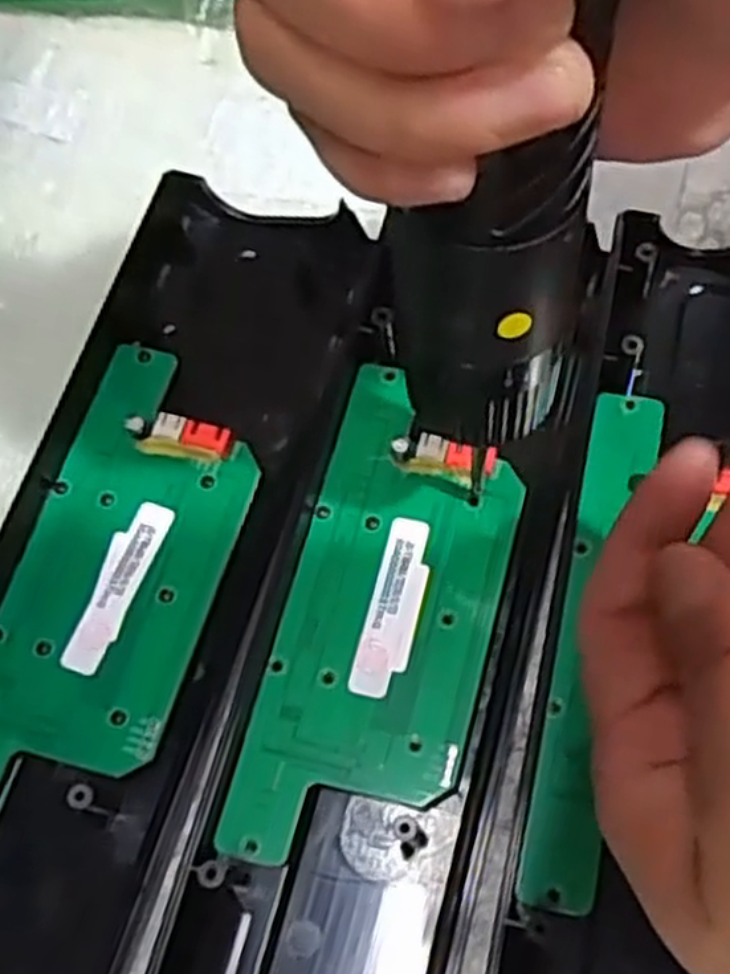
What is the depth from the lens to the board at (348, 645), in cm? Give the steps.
Edge pixels: (399, 370), (244, 863)
Physical size across the line of sight ≈ 13.6 cm
Size in the image = sqrt((399 - 244)^2 + (863 - 370)^2) = 517 px
Focal length ≈ 990 px
Distance from the camera = focal length * physical size / size in the image = 990 * 13.6 / 517 = 26.0 cm
